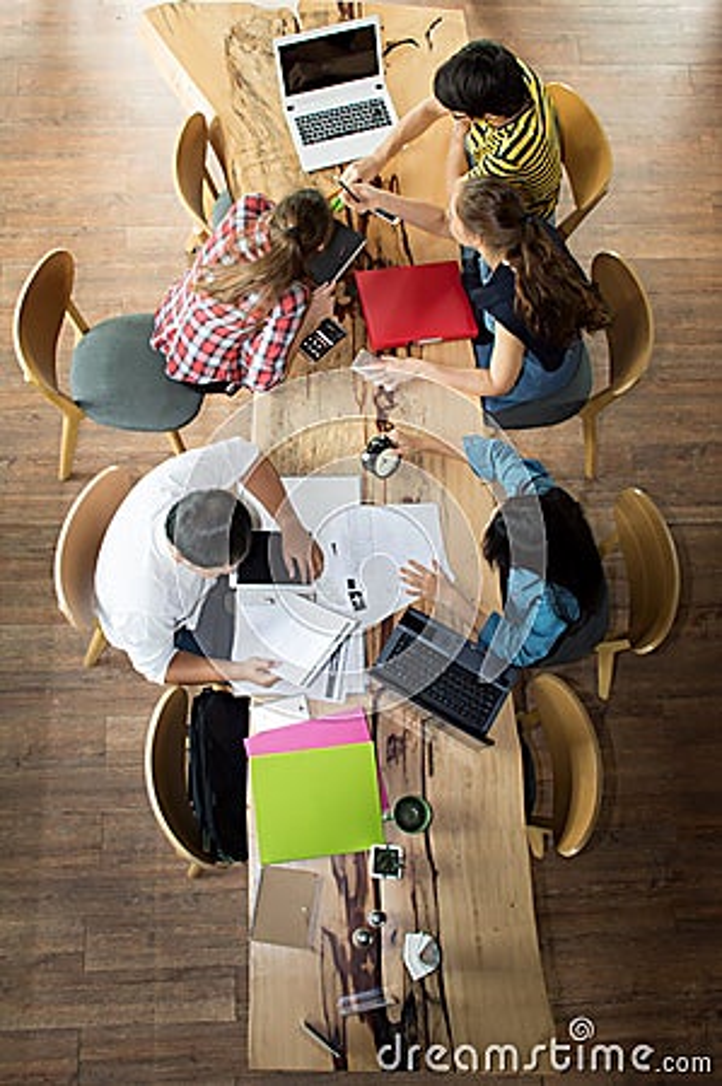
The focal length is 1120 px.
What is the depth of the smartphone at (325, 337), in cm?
297.9
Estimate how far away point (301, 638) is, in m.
2.643
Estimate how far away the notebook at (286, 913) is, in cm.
245.3
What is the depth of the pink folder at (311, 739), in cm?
256.2
